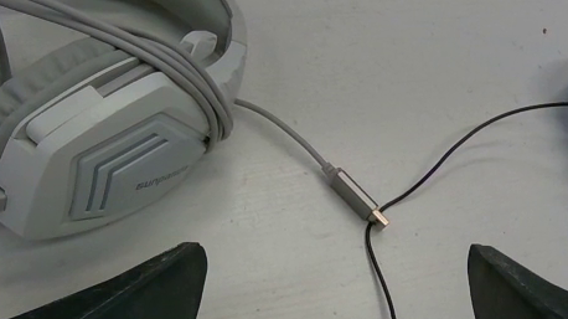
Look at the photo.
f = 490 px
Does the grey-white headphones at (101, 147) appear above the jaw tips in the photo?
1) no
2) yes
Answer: 2) yes
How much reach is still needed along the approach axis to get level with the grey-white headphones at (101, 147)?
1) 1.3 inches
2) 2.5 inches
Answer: 2) 2.5 inches
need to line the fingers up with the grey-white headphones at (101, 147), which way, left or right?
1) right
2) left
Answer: 2) left
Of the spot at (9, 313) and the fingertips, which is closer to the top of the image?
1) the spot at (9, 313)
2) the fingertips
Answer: 2) the fingertips
